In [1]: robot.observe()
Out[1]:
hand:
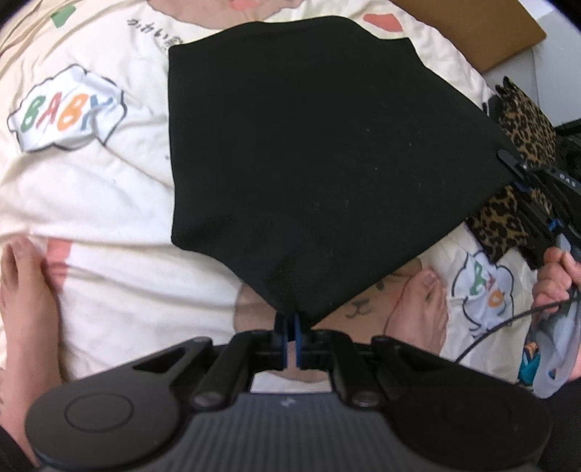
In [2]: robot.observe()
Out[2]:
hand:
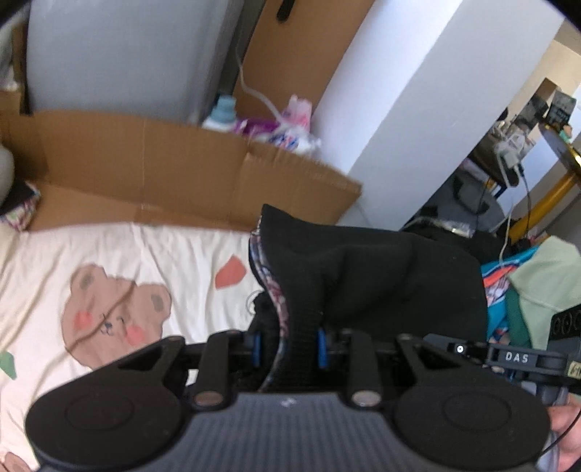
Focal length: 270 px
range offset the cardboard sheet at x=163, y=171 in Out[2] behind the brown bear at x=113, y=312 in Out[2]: 10.4 centimetres.
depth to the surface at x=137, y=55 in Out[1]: 18.9 centimetres.
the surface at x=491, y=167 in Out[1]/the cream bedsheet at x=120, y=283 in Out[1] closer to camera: The cream bedsheet at x=120, y=283 in Out[1].
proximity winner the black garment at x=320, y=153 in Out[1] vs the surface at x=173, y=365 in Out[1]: The surface at x=173, y=365 in Out[1].
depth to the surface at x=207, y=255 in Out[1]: 18.9 centimetres.
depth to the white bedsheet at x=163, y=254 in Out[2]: 48.8 centimetres.
